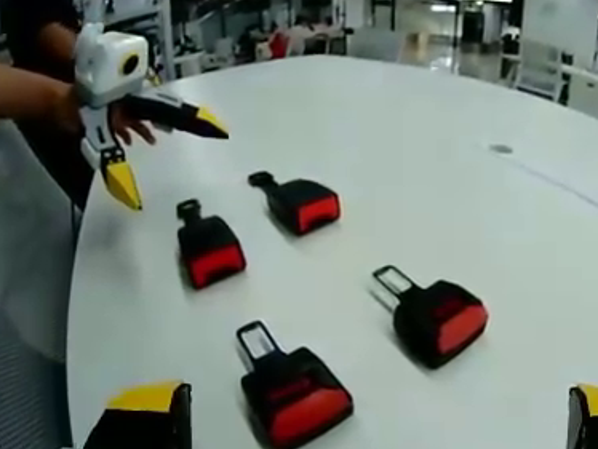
Query: Is the spot at [370, 243] more distant from the camera than 40 centimeters? Return a boolean.
Result: False
Query: Along the optical axis, what's the offset from the spot at [293, 417] to the spot at [194, 339]? Report lengths in cm.
Result: 8.3
Query: Which is the more distant of the spot at [208, 275] and the spot at [101, 206]?
Result: spot at [101, 206]
Query: Of the two, the spot at [536, 56] and the spot at [208, 187], which one is farther back?
Result: spot at [536, 56]
Query: Measure the spot at [293, 417] to the spot at [536, 56], straight line. Report lengths in cm.
Result: 366.0
Query: Kindly provide the distance between the spot at [208, 275] and the spot at [194, 339]. Report lengths in cm.
Result: 5.6
